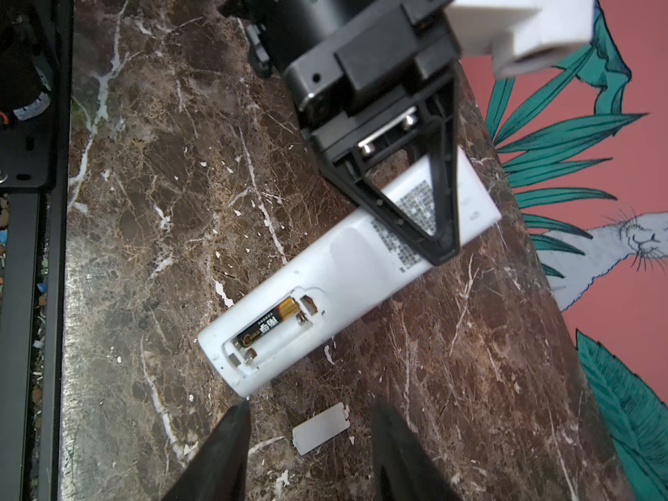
Between point (29, 241) and point (321, 222), the one that comes first in depth is point (29, 241).
Point (134, 90) is at a depth of 12.7 in.
Of the two, point (210, 387) and point (456, 343), the farther is point (456, 343).
Comparing point (45, 317) with point (467, 477), the object at greater depth is point (467, 477).
